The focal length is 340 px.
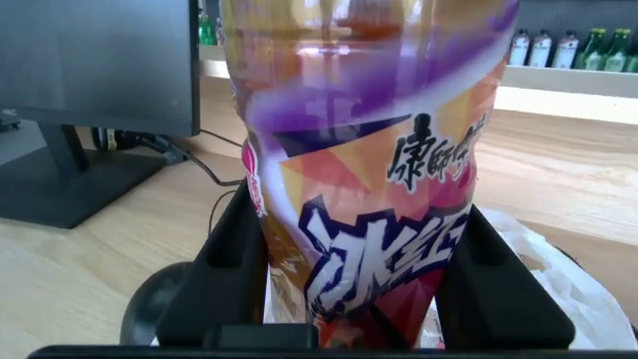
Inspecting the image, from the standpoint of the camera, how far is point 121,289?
1.028 ft

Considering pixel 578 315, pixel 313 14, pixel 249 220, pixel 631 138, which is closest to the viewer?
pixel 313 14

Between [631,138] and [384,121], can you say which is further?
[631,138]

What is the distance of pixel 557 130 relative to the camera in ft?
1.189

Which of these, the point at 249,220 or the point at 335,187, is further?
the point at 249,220

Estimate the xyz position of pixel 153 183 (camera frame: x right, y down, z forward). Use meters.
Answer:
(-0.240, 0.005, 0.490)

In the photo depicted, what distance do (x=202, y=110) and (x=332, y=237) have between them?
1.742 feet

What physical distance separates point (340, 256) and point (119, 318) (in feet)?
0.961

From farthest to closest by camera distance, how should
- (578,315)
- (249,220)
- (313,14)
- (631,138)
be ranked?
(631,138) → (578,315) → (249,220) → (313,14)

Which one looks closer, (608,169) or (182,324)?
(182,324)

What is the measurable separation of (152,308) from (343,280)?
244mm

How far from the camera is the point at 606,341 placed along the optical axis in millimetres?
205

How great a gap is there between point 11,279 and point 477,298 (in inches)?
16.46

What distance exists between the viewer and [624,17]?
1417 mm

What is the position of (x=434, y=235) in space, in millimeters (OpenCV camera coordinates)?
(25, 12, 74)

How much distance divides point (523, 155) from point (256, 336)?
0.413 meters

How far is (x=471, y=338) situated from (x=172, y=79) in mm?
375

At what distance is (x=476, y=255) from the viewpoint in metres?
0.086

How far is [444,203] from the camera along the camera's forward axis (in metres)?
0.070

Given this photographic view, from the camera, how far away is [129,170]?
502 mm

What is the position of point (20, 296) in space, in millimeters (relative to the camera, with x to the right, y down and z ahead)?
(-268, 105, 304)

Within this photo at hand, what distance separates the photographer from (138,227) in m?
0.398

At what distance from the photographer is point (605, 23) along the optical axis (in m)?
1.445
